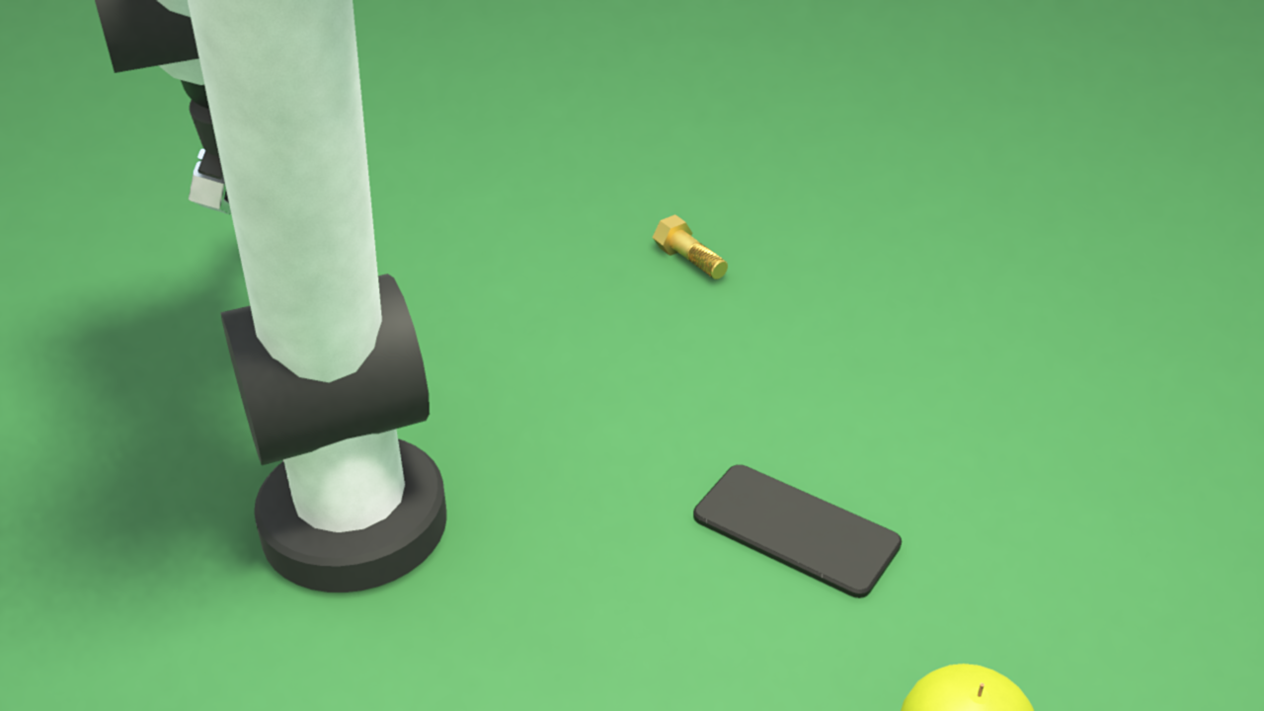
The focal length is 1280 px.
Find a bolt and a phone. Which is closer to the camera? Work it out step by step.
Bolt: at (683, 244), depth ~ 120.0 cm
Phone: at (799, 530), depth ~ 93.1 cm
Compare the depths: 93.1 < 120.0
Closer: phone
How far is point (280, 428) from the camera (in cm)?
80.1
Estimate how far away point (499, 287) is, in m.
1.183
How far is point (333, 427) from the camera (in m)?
0.819
